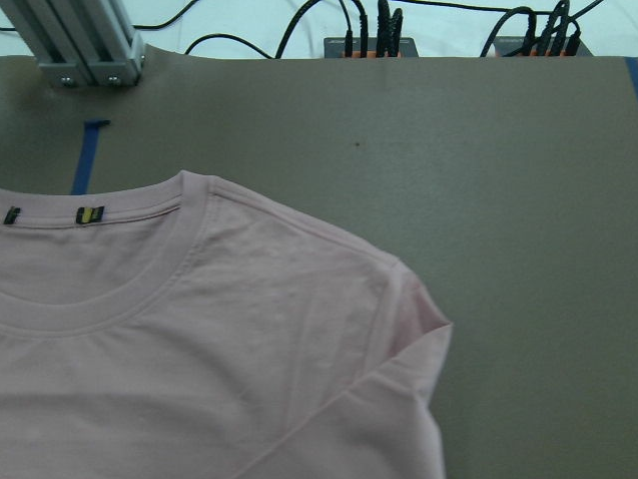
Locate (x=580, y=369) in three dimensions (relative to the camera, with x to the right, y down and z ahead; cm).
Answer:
(15.1, 7.5, 26.7)

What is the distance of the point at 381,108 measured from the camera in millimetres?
338

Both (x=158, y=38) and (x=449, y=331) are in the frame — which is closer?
(x=449, y=331)

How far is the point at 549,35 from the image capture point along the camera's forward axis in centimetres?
41.6

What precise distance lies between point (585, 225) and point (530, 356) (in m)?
0.098

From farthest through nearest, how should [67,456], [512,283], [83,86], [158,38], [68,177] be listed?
1. [158,38]
2. [83,86]
3. [68,177]
4. [512,283]
5. [67,456]

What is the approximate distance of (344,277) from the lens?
28.7 centimetres

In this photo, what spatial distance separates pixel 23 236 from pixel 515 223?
0.316 m

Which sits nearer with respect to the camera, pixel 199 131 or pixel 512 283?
pixel 512 283

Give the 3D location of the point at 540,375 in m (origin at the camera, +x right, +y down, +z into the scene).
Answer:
(0.127, 0.078, 0.266)

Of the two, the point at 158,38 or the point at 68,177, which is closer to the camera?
the point at 68,177

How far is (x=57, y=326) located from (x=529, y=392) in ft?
0.903

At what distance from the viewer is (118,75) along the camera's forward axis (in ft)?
1.066

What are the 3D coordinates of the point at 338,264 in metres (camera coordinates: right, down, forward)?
(0.012, 0.015, 0.290)

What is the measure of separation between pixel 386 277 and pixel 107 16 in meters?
0.234

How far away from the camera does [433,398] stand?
0.855ft

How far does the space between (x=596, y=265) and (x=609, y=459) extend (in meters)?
0.113

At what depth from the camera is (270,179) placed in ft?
1.028

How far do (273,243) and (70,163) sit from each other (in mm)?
151

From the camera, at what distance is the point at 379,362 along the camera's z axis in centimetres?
26.8

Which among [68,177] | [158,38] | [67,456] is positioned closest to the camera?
[67,456]

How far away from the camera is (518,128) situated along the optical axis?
332 mm

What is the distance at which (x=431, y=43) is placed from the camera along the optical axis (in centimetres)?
49.3
